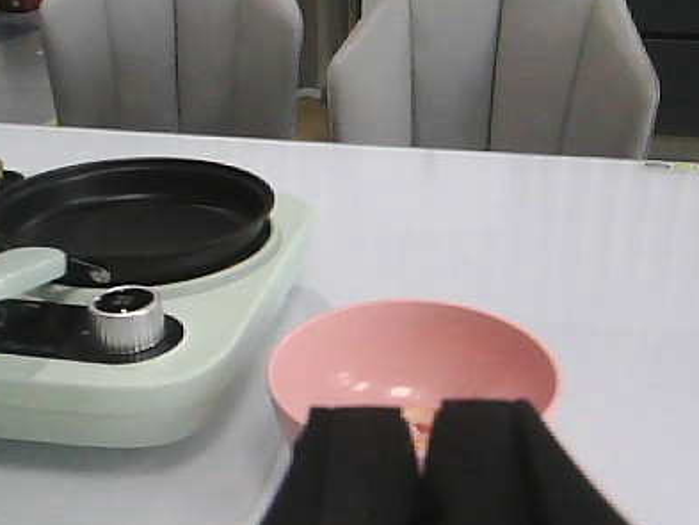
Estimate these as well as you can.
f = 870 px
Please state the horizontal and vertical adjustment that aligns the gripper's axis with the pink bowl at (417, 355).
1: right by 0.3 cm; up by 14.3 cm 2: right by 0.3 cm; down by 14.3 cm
2
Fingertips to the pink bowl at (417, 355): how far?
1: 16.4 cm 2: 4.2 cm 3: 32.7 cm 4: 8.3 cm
3
